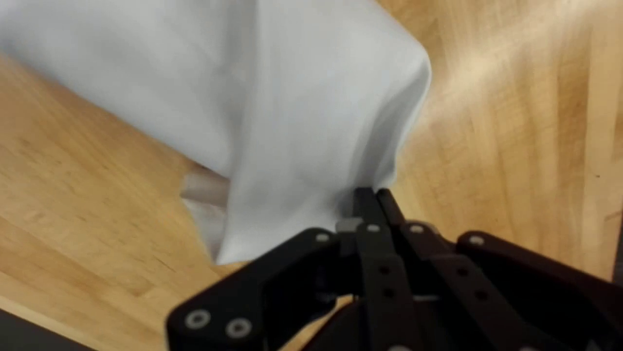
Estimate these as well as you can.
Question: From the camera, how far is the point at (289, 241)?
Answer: about 11.6 cm

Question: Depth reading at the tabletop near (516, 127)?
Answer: about 30.9 cm

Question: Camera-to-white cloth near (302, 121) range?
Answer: about 18.5 cm

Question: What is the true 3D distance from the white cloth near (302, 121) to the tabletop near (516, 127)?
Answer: about 22.1 cm

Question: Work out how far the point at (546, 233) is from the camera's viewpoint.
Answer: about 41.8 cm

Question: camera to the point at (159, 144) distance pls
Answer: about 25.9 cm

